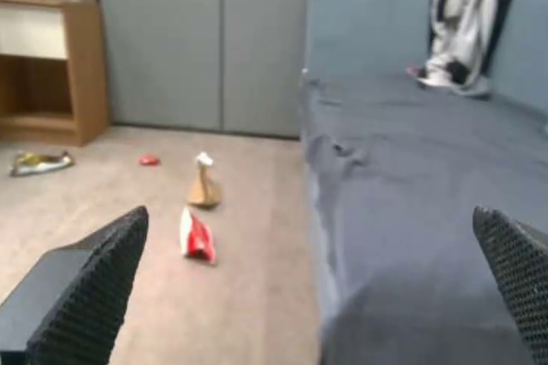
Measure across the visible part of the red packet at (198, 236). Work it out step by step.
Actual size ≈ 8.2 cm
Edges: (180, 236), (212, 236)
Apparent size = 212 − 180 = 32 px
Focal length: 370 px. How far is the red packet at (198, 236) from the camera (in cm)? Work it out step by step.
Distance = focal length × actual size ÷ apparent size = 370 × 8.2 ÷ 32 = 94.8 cm
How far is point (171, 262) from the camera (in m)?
0.872
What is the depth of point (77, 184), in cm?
126.3
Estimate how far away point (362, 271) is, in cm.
39.0
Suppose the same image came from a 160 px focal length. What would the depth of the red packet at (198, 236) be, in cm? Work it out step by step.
Distance = focal length × actual size ÷ apparent size = 160 × 8.2 ÷ 32 = 41.0 cm
